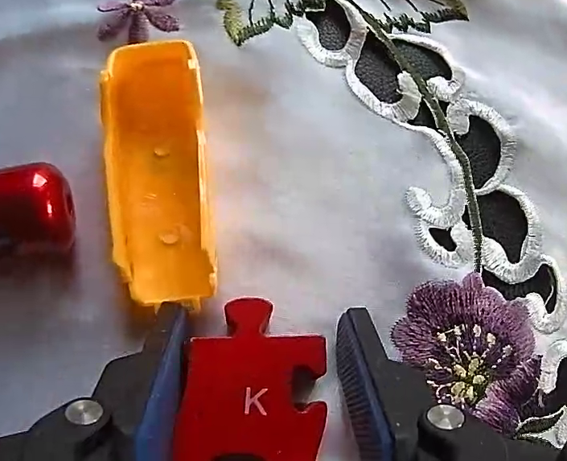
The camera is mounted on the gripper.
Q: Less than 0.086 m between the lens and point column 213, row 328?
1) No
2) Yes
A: 1)
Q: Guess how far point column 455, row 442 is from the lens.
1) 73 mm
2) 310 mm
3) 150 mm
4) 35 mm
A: 1)
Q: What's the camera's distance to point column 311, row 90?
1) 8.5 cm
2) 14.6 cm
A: 2)
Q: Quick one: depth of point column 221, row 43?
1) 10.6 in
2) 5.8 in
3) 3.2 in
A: 2)
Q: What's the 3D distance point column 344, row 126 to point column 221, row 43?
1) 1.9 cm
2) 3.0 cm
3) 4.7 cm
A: 3)
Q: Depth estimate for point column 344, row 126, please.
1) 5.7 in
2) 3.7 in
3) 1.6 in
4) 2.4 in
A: 1)
